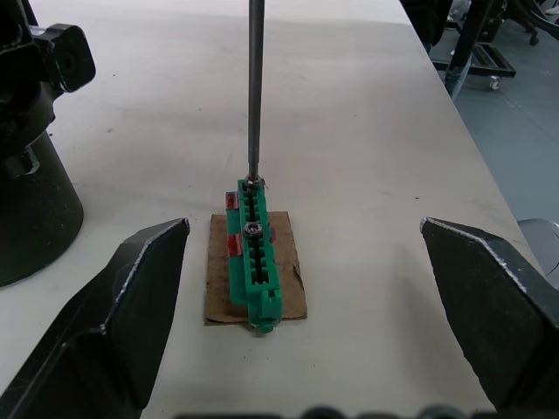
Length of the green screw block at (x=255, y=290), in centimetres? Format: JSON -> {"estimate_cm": 4.5}
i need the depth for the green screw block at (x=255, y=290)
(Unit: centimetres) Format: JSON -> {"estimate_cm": 8.2}
